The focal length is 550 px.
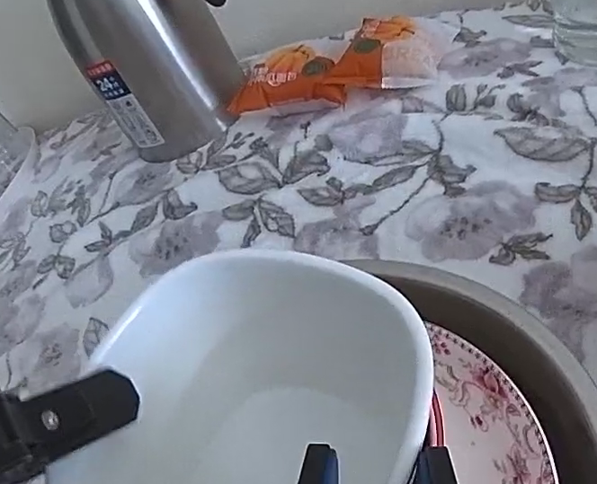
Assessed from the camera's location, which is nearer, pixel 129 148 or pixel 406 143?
pixel 406 143

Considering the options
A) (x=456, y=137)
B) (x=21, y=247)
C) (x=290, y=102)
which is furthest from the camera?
(x=21, y=247)

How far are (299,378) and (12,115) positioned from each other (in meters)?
0.734

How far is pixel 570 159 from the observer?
11.95 inches

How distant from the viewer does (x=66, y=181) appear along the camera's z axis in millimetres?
575

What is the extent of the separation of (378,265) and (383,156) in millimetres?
153

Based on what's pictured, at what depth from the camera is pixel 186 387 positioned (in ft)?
0.587

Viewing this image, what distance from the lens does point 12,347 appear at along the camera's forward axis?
16.38 inches

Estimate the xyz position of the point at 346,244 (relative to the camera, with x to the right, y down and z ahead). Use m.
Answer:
(0.029, 0.002, 0.340)

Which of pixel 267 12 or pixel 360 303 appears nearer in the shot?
pixel 360 303

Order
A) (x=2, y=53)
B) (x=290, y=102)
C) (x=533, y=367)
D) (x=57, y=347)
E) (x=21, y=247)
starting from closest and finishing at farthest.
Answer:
(x=533, y=367) → (x=57, y=347) → (x=290, y=102) → (x=21, y=247) → (x=2, y=53)

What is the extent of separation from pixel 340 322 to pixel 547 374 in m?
0.081

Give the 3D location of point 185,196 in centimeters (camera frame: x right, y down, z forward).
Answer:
(-9.0, -3.7, 43.3)

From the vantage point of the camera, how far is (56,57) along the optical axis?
25.36 inches

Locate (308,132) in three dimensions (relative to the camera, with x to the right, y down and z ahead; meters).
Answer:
(0.007, -0.087, 0.435)

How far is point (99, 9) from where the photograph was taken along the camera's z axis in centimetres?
40.4

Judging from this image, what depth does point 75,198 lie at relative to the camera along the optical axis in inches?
21.10

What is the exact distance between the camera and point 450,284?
220 millimetres

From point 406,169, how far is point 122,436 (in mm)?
264

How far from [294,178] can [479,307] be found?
0.703 ft

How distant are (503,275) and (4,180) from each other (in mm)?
603

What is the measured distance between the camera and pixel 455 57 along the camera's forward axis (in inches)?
16.95

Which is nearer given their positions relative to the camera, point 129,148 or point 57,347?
point 57,347
